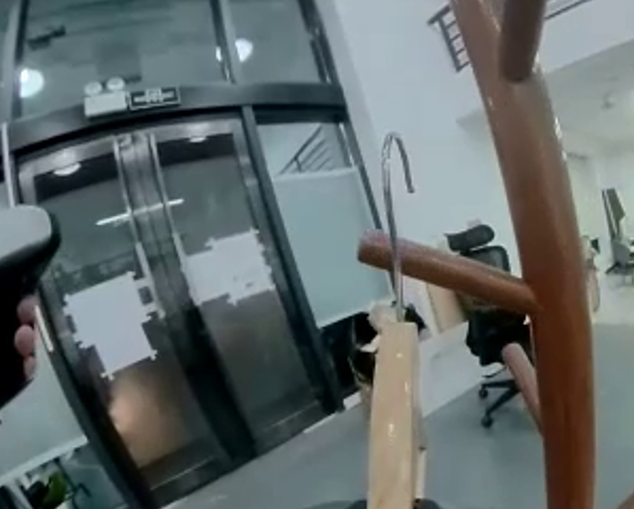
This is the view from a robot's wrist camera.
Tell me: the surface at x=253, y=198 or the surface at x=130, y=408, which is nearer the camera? the surface at x=130, y=408
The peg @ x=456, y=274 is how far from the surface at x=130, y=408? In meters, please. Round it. approx. 2.5 m
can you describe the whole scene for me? it's a tilted indoor view with a reddish-brown wooden stand with pegs on the right and a light wood hanger with a metal hook near the middle. behind them are dark-framed glass double doors with white patches on them, and a black office chair on a grey floor. part of a dark gripper or device and some fingertips show at the left edge.
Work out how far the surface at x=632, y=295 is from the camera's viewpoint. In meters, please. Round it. approx. 3.4 m
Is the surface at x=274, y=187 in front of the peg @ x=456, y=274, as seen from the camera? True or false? false
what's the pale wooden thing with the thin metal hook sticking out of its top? a clothes hanger
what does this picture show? a wooden hanger by a brown stand with pegs, in a room with glass double doors and a black office chair.
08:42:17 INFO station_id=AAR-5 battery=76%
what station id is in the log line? AAR-5
